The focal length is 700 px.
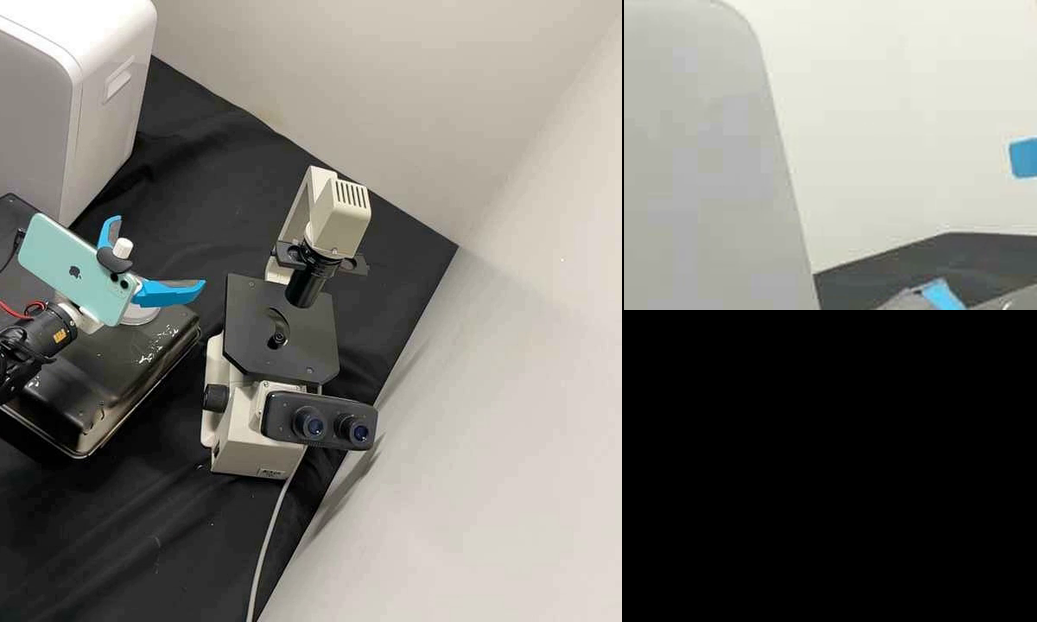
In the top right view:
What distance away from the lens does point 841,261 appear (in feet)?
3.57

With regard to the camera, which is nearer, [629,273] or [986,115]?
[629,273]

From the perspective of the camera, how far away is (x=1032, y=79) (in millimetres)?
992

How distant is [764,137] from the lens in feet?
1.32

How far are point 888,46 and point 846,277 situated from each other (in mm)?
402

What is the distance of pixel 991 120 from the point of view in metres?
1.06

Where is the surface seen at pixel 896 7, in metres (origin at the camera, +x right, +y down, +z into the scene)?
(0.109, -0.241, 1.189)

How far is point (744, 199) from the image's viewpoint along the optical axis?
39.0 centimetres

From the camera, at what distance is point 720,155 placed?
38.5 centimetres

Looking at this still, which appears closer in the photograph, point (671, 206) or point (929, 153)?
point (671, 206)

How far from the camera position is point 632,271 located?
1.157 ft

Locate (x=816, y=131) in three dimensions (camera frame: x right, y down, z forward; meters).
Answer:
(-0.022, -0.036, 1.090)

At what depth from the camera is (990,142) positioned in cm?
106.6

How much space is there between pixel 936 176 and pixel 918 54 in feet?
0.66

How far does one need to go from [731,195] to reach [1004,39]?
0.73 meters

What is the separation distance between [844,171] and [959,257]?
242mm

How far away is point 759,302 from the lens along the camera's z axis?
387mm

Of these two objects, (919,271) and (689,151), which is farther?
(919,271)

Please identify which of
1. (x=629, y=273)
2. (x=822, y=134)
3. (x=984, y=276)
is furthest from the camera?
(x=822, y=134)

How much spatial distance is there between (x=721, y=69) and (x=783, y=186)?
0.07m

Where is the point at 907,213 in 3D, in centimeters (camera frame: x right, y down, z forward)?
(12.9, 9.7, 116.3)

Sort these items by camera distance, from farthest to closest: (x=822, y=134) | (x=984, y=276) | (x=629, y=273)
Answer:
1. (x=822, y=134)
2. (x=984, y=276)
3. (x=629, y=273)

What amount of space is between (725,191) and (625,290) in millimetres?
75
